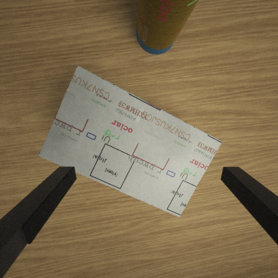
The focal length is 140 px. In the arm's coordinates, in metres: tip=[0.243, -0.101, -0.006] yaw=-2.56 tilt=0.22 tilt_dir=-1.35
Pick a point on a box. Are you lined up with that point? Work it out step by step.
Box: pixel (128, 144)
Going straight down, the gripper lands at: (142, 157)
Error right in the picture ~ -0.013 m
Error up in the picture ~ 0.012 m
Picture right, in the arm's axes = (cos(yaw), sin(yaw)) = (cos(-2.56), sin(-2.56)) = (-0.836, -0.549)
Picture up, in the arm's axes = (-sin(yaw), cos(yaw)) = (0.549, -0.836)
Move = error right * picture right + error up * picture up = -0.013 * (-0.836, -0.549) + 0.012 * (0.549, -0.836) = (0.017, -0.003) m
New position = tip + move = (0.243, -0.101) + (0.017, -0.003) = (0.260, -0.104) m
Length of the move = sqrt(0.017**2 + (-0.003)**2) = 0.017 m
Lined up (within 0.02 m)? 0.017 < 0.02, so yes
